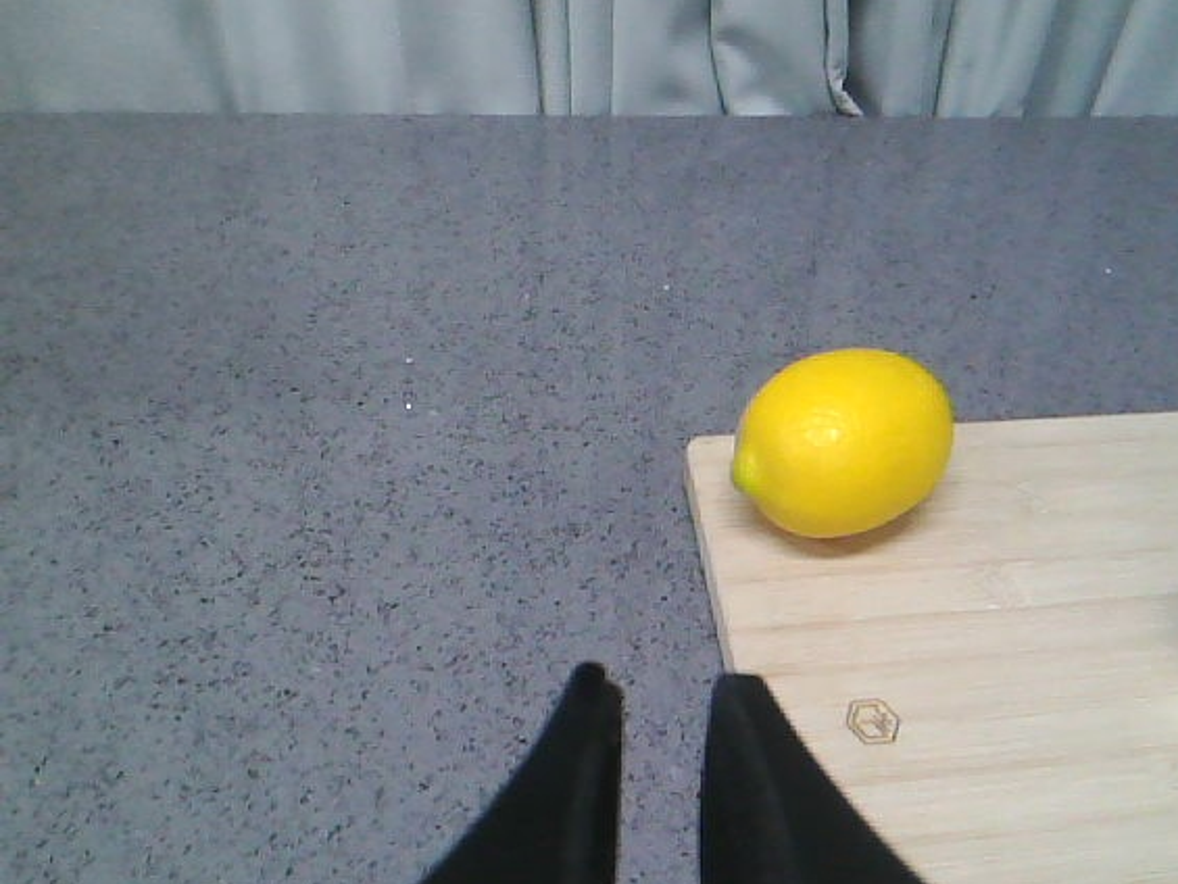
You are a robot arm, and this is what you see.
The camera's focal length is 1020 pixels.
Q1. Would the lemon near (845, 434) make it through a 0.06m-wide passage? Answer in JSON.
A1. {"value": false}

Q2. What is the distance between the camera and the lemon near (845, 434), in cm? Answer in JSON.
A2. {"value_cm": 34.7}

